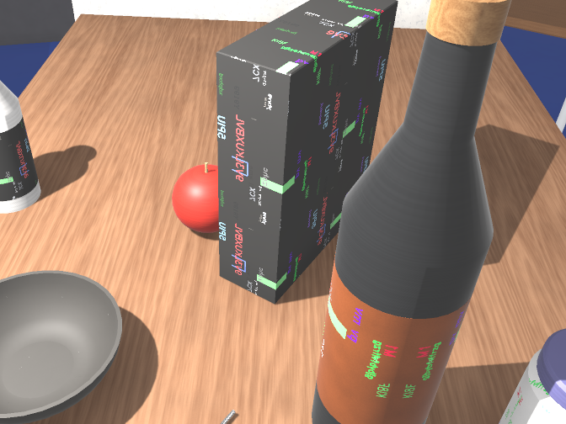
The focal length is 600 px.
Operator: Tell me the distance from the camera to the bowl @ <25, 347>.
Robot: 45.3 centimeters
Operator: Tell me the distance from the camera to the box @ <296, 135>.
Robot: 41.7 centimeters
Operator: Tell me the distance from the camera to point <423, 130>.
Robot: 26.7 centimeters
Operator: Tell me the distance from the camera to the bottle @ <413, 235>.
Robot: 28.0 centimeters
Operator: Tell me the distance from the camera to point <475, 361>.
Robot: 47.5 centimeters
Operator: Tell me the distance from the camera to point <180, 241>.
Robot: 56.4 centimeters
